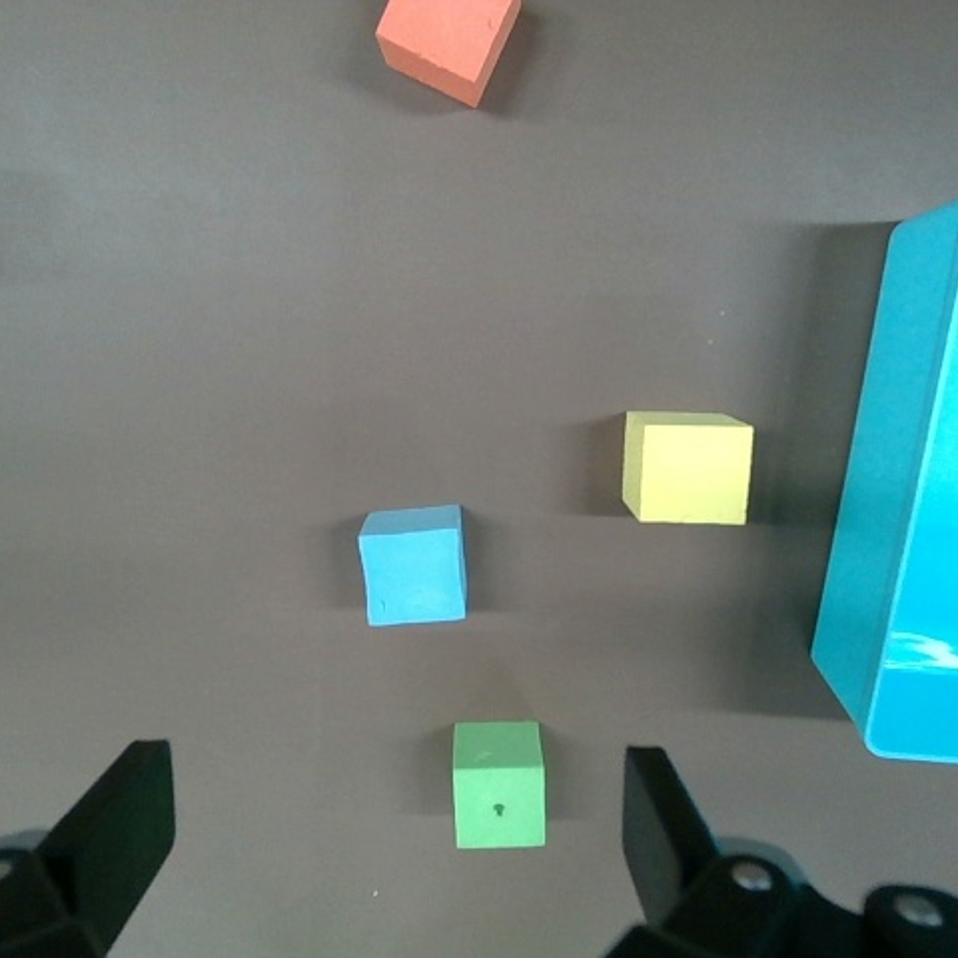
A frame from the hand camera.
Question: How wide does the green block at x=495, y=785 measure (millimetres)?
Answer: ~62 mm

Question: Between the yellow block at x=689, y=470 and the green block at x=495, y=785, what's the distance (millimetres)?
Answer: ~243 mm

